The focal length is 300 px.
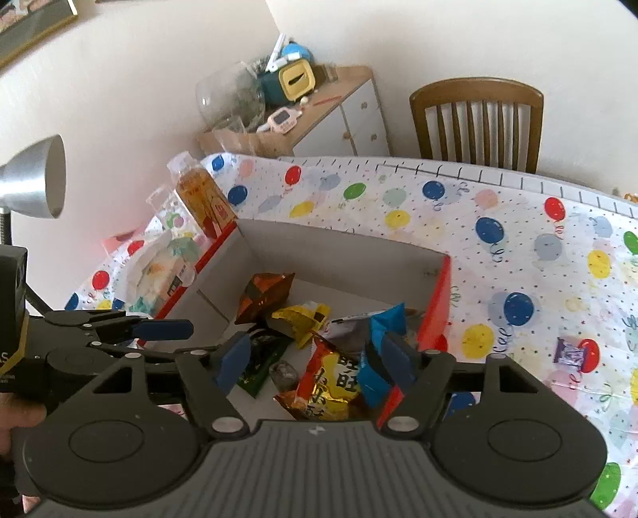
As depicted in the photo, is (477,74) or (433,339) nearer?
(433,339)

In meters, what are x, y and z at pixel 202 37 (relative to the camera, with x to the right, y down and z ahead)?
(-0.363, -0.735, 0.695)

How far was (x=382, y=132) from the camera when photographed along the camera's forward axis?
108.0 centimetres

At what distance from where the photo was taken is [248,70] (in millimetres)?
784

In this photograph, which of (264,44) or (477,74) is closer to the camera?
(477,74)

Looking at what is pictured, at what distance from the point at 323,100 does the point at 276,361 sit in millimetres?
818

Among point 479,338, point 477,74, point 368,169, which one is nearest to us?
point 479,338

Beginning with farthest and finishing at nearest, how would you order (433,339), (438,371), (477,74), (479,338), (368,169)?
(477,74) → (368,169) → (479,338) → (433,339) → (438,371)

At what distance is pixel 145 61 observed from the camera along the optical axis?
584 millimetres

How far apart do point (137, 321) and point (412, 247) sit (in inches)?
9.69

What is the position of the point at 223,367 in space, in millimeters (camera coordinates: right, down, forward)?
(-30, 33, 91)

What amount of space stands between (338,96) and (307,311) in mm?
787

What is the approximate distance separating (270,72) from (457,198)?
766mm

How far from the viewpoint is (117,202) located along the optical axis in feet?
2.145

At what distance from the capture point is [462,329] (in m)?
0.291

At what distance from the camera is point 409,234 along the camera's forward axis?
40.3 centimetres

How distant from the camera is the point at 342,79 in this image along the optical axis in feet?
3.177

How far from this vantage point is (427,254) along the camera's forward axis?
0.813ft

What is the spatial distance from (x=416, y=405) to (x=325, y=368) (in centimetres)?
19.4

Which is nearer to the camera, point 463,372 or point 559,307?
point 463,372

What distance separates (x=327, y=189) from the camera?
21.16 inches

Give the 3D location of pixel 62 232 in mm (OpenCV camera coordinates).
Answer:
(-628, -85, 539)

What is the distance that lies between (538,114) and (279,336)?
937 mm
